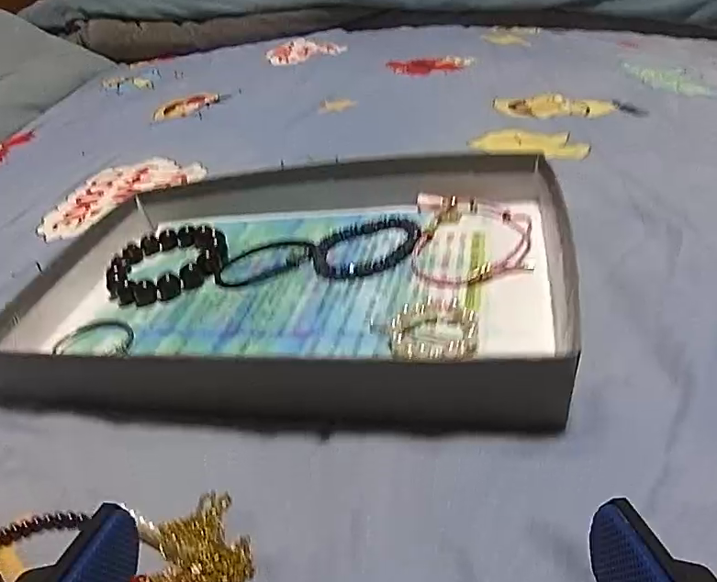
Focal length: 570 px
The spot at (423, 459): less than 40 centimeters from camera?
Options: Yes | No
Yes

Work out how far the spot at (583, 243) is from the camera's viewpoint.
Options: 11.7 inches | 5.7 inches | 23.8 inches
11.7 inches

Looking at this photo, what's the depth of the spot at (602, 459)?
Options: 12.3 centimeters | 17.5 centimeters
17.5 centimeters

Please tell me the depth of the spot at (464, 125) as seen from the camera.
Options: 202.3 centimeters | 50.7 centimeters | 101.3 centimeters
50.7 centimeters

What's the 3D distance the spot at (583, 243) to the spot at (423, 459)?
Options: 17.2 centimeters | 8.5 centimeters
17.2 centimeters

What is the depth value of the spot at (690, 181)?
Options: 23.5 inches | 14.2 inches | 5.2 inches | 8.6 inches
14.2 inches

